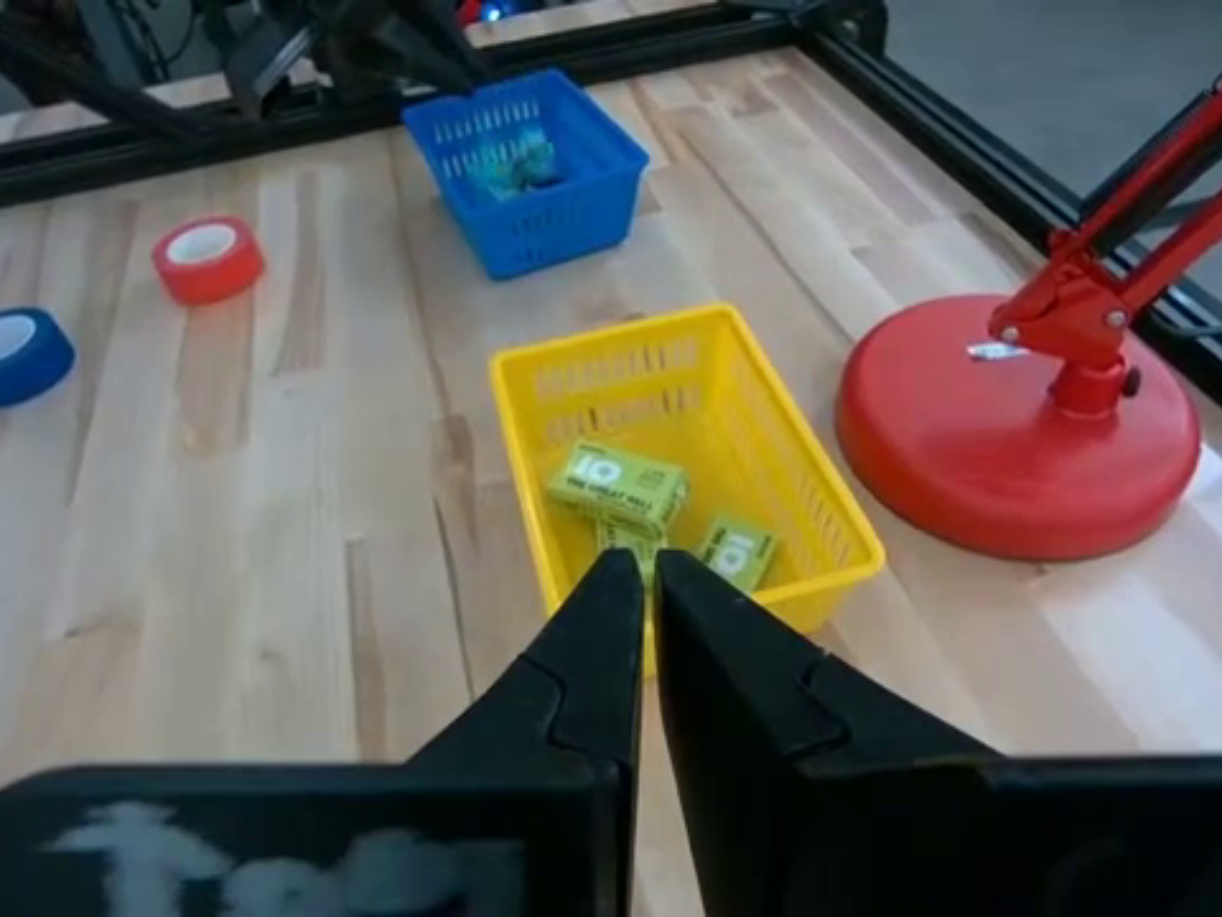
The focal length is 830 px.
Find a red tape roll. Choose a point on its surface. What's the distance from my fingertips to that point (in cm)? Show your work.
Where the fingertips would meet: pixel (661, 598), depth ~ 10.9 cm
Red tape roll: pixel (207, 255), depth ~ 49.3 cm
Ahead = object depth - fingertip depth = 49.3 - 10.9 = 38.4 cm
Right of the fingertips ~ -23.5 cm
Down from the fingertips ~ -13.9 cm
Distance = sqrt(ahead**2 + right**2 + down**2) = sqrt(38.4**2 + (-23.5)**2 + (-13.9)**2) = 47.1 cm
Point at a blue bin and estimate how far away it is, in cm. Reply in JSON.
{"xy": [528, 230], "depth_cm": 46.4}
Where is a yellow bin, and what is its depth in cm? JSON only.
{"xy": [665, 385], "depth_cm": 37.9}
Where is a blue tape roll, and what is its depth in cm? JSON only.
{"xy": [8, 355], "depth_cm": 43.9}
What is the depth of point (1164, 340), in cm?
39.2
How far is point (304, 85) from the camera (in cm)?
64.8
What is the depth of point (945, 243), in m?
0.474
